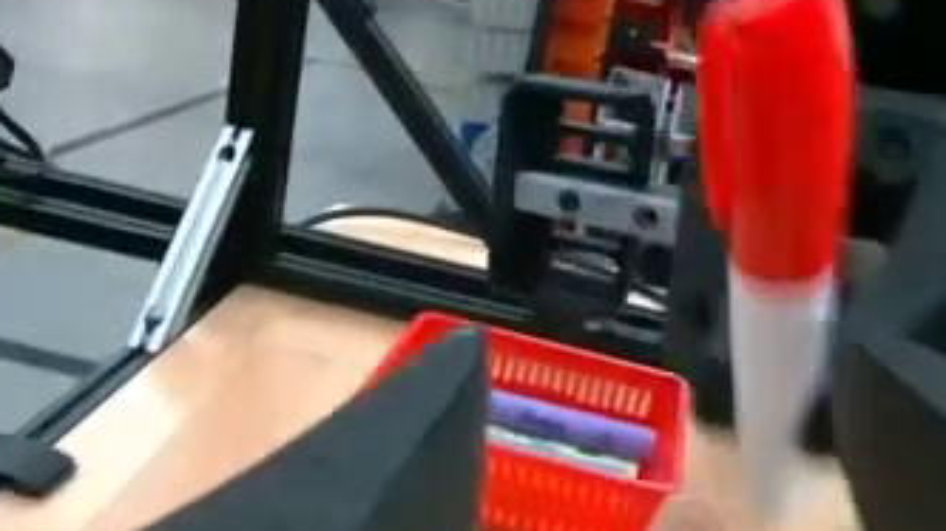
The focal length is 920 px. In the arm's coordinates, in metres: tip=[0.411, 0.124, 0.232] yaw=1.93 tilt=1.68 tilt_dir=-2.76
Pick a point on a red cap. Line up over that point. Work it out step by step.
Red cap: pixel (782, 171)
Going straight down, the gripper lands at: (652, 356)
Offset right in the picture ≈ 0.011 m
Offset up in the picture ≈ 0.003 m
Picture right, in the arm's axes = (cos(yaw), sin(yaw)) = (cos(1.93), sin(1.93)) = (-0.352, 0.936)
Picture up, in the arm's axes = (-sin(yaw), cos(yaw)) = (-0.936, -0.352)
Move = offset right · picture right + offset up · picture up = 0.011 · (-0.352, 0.936) + 0.003 · (-0.936, -0.352) = (-0.007, 0.009) m
Goal = tip + move = (0.411, 0.124) + (-0.007, 0.009) = (0.404, 0.133) m
Distance to move = √((-0.007)² + 0.009²) = 0.011 m
Lined up before moving (within 0.02 m)? 0.011 < 0.02, so yes
